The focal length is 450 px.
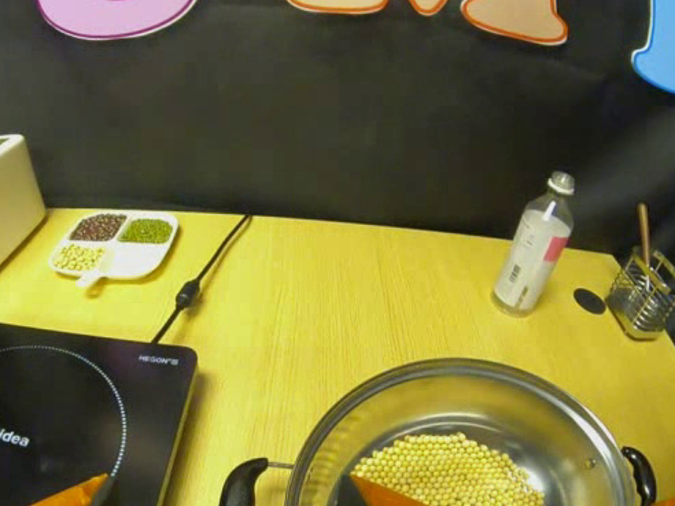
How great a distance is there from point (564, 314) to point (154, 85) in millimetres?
609

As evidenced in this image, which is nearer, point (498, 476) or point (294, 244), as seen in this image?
point (498, 476)

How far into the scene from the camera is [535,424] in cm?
30.0

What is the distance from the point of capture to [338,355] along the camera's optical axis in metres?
0.41

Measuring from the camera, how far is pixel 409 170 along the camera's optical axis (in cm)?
57.2

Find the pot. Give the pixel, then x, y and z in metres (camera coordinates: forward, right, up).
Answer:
(461, 484), at (0.278, 0.105, -0.188)

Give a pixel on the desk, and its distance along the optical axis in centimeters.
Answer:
(313, 318), 44.8 centimeters

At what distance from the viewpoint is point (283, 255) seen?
1.775 feet

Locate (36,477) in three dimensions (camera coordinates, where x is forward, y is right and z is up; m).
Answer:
(0.193, -0.183, -0.161)

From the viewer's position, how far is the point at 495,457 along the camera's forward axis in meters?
0.30

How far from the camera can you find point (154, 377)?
29.2 cm

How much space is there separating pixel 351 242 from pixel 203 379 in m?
0.30

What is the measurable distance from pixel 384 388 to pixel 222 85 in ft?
1.43

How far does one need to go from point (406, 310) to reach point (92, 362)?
32.7 centimetres

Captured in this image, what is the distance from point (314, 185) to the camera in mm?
587

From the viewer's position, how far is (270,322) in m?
0.43

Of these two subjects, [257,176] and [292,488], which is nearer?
[292,488]

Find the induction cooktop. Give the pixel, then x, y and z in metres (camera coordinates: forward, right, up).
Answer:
[10,444], at (0.206, -0.214, -0.145)

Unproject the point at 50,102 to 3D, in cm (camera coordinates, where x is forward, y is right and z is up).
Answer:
(48.4, -37.8, 25.8)

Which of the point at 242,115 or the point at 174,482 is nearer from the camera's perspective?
the point at 174,482
